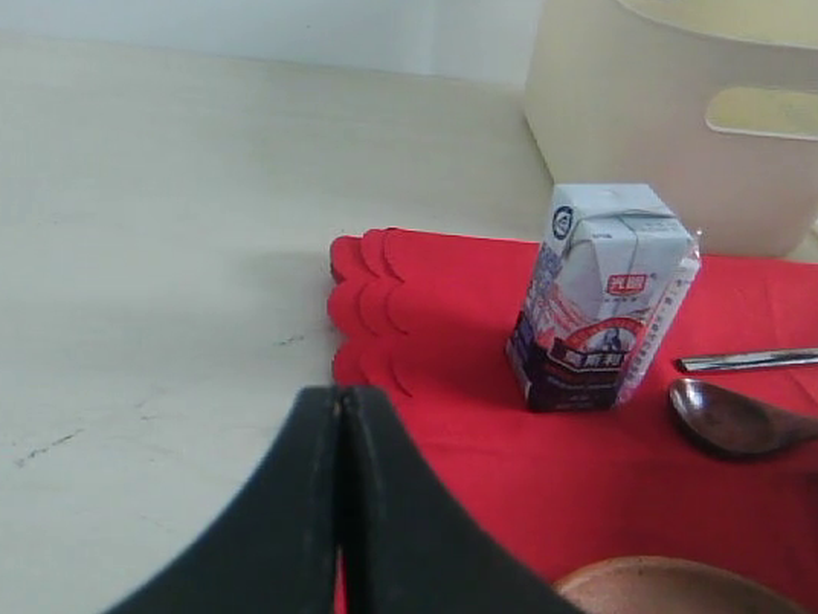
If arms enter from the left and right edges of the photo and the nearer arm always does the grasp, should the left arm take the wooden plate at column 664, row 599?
no
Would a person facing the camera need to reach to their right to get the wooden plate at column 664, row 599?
no
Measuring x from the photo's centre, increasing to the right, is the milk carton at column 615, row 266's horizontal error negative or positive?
positive
